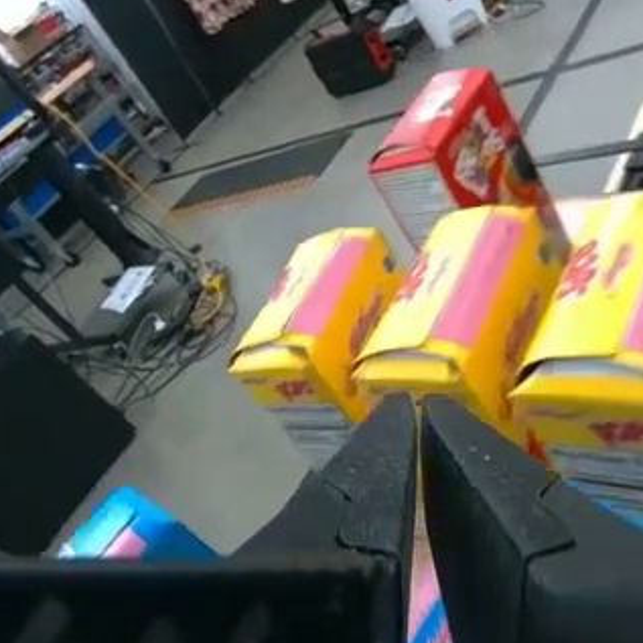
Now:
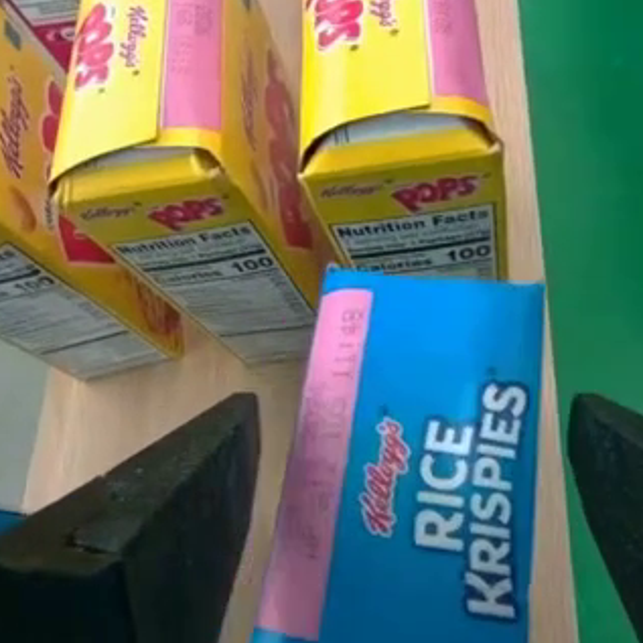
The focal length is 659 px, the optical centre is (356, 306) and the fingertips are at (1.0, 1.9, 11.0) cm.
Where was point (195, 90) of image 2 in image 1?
[464, 317]
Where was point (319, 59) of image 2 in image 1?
[552, 307]
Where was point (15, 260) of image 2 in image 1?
[335, 414]
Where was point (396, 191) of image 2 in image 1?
[591, 423]
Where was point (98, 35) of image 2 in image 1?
[419, 271]
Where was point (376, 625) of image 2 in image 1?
out of view
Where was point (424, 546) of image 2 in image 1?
out of view
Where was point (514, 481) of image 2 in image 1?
out of view
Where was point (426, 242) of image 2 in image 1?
[634, 481]
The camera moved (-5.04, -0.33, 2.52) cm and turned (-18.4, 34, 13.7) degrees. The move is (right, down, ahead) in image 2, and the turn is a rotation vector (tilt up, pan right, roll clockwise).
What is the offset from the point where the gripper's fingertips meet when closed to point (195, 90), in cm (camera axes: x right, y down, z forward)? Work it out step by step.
In image 1: (464, 317)
Lens distortion: small
With the camera's turn undone = (464, 317) rotated by (18.4, -34, -13.7) degrees = (18, 108)
Disparity in x = 18 - 195 = -177 px
Pixels from centre = 18 - 356 = -338 px
Depth = (focal length × move right - pixels from centre × move ahead) / disparity = (659 × (-5.04) - (-338) × 2.52) / (-177) = (-3321.36 - (-851.76)) / (-177) = -2469.6 / (-177) = 14.0 cm
Right of the camera = (x - centre x) × depth / focal length = (195 - 356) × 14.0 / 659 = -3.4 cm
Down from the camera = (y - centre y) × depth / focal length = (90 - 306) × 14.0 / 659 = -4.6 cm
Offset = (right, down, depth) - fingertips = (-3.4, -4.6, 14.0) - (1.0, 1.9, 11.0) = (-4.4, -6.5, 3.0) cm
Between the fingers? no
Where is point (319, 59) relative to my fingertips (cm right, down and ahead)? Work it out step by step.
In image 1: (552, 307)
Lens distortion: small
With the camera's turn undone = (552, 307) rotated by (18.4, -34, -13.7) degrees = (115, 82)
Disparity in x = 115 - 319 = -204 px
Pixels from centre = 115 - 356 = -241 px
Depth = (focal length × move right - pixels from centre × move ahead) / disparity = (659 × (-5.04) - (-241) × 2.52) / (-204) = (-3321.36 - (-607.32)) / (-204) = -2714.04 / (-204) = 13.3 cm
Right of the camera = (x - centre x) × depth / focal length = (319 - 356) × 13.3 / 659 = -0.7 cm
Down from the camera = (y - centre y) × depth / focal length = (59 - 306) × 13.3 / 659 = -5.0 cm
Offset = (right, down, depth) - fingertips = (-0.7, -5.0, 13.3) - (1.0, 1.9, 11.0) = (-1.7, -6.9, 2.3) cm
Between the fingers? no
